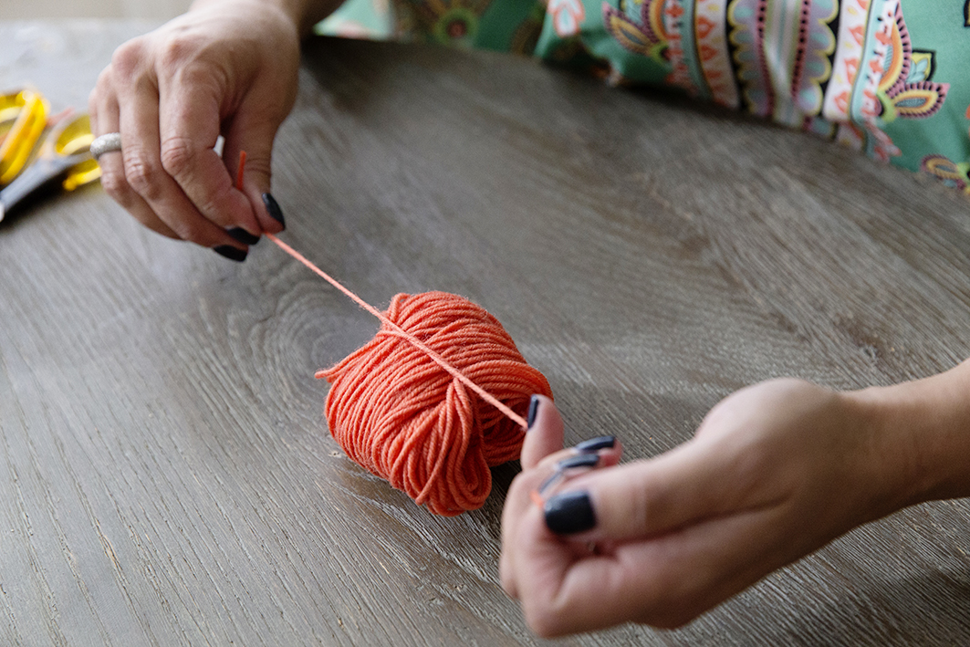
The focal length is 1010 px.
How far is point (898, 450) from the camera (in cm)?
32.4
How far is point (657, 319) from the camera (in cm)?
43.9
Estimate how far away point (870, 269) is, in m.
0.446
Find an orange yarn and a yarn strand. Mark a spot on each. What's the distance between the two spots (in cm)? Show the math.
Orange yarn: at (429, 397), depth ≈ 37.2 cm
Yarn strand: at (384, 319), depth ≈ 39.6 cm
Difference in the image plane ≈ 3.4 cm
Depth difference = 39.6 - 37.2 = 2.4 cm
Total distance = √(difference in the image plane² + depth difference²) = √(3.4² + 2.4²) = 4.2 cm
